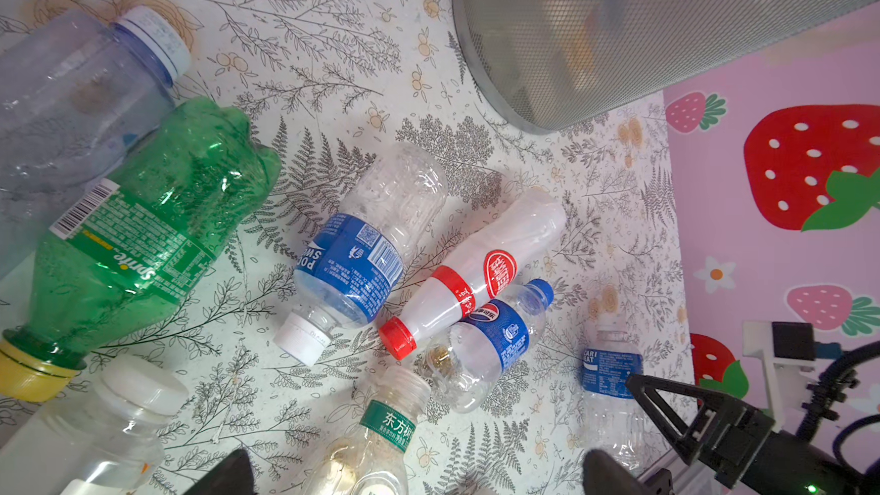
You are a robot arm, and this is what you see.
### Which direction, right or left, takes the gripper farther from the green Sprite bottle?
Right

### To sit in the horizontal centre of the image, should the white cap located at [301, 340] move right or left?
Right

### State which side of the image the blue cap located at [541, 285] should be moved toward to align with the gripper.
Left

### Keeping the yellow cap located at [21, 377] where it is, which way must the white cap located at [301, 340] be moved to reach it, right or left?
Left

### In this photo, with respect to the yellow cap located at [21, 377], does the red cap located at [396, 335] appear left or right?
Right

